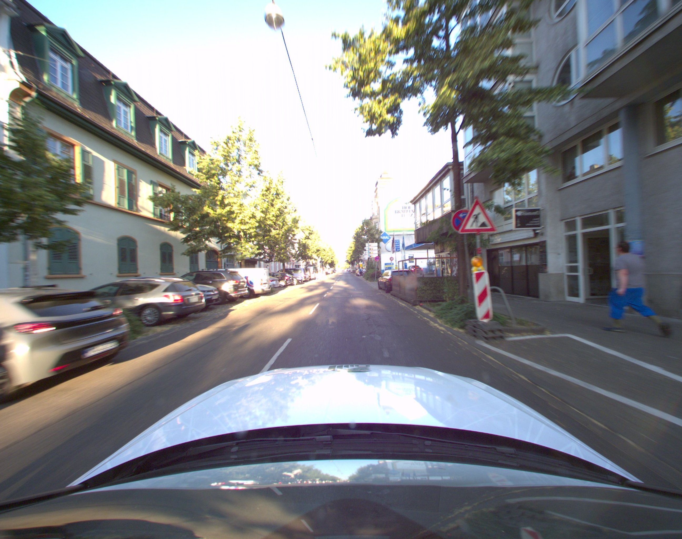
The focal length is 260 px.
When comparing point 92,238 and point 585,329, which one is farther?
point 92,238

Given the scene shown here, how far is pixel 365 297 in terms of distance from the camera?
544 inches

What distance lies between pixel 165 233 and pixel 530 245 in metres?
21.4

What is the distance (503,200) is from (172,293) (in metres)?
14.0

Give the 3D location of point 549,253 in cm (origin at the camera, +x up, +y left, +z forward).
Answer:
(54, -747, 935)

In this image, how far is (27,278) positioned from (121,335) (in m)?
9.97

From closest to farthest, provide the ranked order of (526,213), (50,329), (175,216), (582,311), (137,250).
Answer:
(50,329) → (582,311) → (526,213) → (137,250) → (175,216)

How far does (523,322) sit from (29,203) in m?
11.4

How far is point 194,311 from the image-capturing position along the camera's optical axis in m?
8.84

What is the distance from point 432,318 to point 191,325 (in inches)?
291

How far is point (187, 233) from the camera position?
1644cm

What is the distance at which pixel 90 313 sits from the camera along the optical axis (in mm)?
4097

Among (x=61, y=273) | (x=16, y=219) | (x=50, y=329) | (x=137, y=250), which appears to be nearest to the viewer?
(x=50, y=329)

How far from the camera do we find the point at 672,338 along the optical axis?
453cm

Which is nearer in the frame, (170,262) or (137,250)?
(137,250)

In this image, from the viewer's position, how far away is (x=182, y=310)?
8194 mm

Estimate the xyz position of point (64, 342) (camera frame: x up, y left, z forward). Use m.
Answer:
(-1.06, 4.04, 3.67)

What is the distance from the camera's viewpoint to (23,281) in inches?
384

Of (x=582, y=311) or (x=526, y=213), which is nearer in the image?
(x=582, y=311)

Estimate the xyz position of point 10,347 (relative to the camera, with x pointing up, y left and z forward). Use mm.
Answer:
(-1028, 4372, 3326)

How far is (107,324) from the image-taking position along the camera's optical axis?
4.32 m

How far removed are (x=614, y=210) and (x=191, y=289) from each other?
13.5 m

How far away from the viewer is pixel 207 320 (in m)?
8.86
